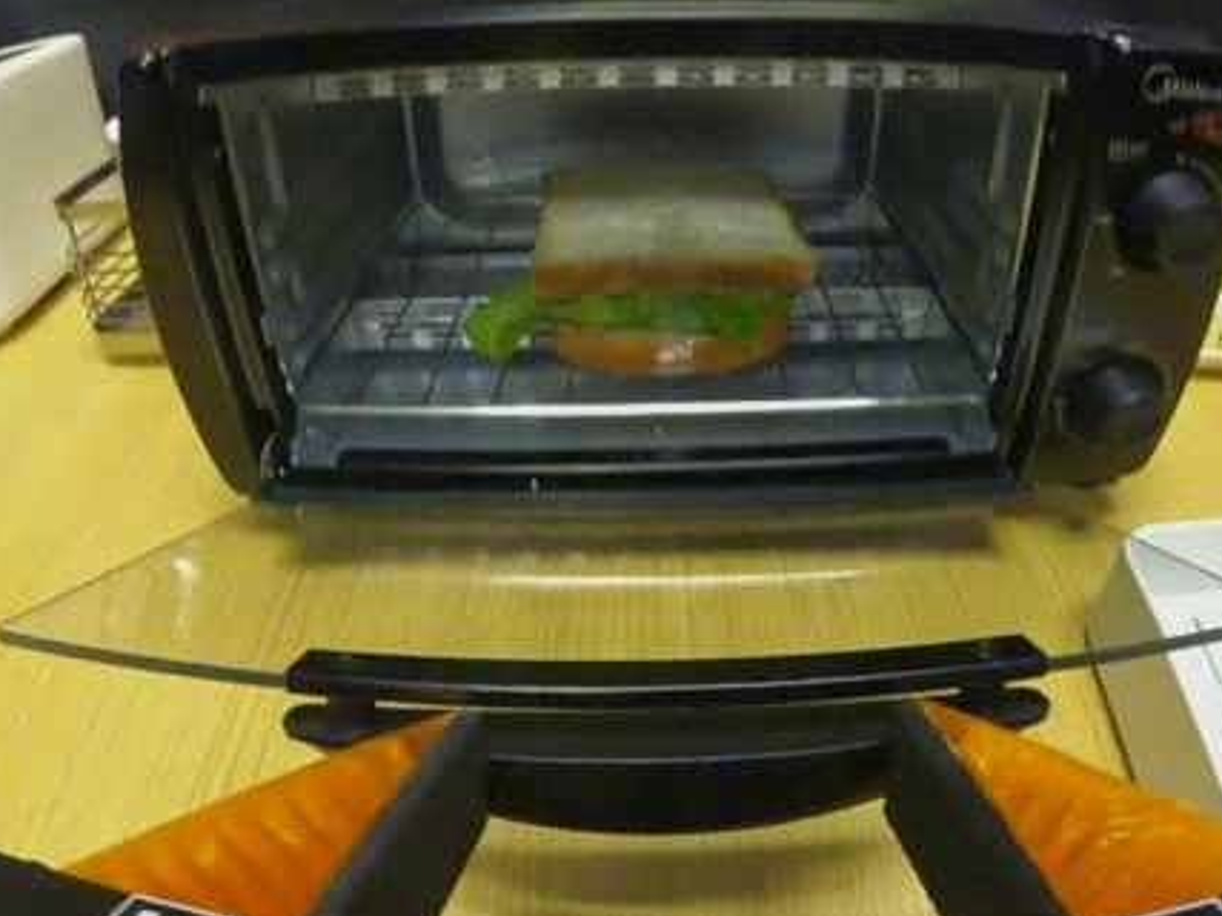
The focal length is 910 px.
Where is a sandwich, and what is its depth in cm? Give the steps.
Pixel: (673, 264)
Endpoints: (530, 269), (817, 269)
Apparent size = 817 - 530 = 287 px
Actual size: about 9.4 cm
Depth = focal length * actual size / apparent size = 910 * 9.4 / 287 = 29.8 cm
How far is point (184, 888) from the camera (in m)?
0.076
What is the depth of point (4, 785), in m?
0.178
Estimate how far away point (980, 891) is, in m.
0.094
